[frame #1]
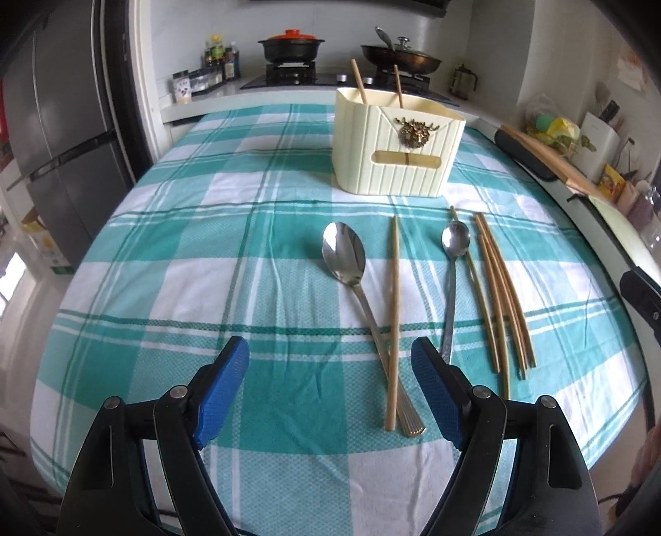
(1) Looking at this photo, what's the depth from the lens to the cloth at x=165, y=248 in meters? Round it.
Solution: 0.25m
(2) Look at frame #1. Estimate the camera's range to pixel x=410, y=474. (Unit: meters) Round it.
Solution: 0.13m
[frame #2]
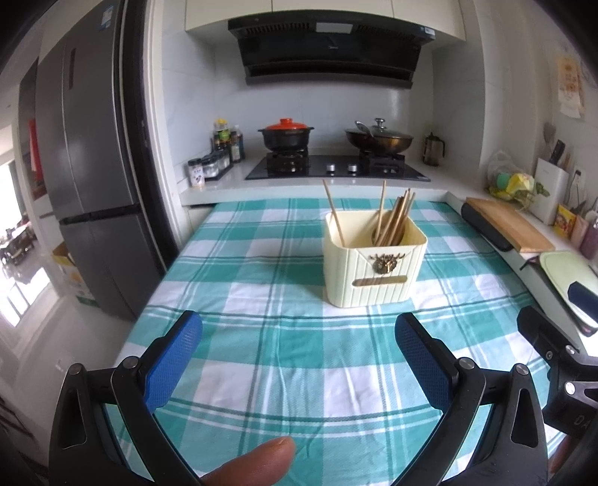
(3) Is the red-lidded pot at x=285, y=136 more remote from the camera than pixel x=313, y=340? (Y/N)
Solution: Y
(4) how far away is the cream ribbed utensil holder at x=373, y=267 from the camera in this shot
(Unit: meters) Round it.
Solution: 0.34m
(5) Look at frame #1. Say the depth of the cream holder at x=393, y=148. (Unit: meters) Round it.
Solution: 0.28m
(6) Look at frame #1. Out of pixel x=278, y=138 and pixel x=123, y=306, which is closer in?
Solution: pixel x=123, y=306
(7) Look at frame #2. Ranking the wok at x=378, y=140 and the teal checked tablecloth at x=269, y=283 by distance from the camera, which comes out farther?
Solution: the wok
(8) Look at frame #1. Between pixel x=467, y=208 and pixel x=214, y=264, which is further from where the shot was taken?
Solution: pixel x=467, y=208
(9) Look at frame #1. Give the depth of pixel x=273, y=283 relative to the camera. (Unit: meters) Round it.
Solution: 0.23m
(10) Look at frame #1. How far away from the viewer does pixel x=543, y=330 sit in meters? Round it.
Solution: 0.20m
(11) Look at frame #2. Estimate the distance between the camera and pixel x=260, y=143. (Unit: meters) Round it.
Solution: 1.21m
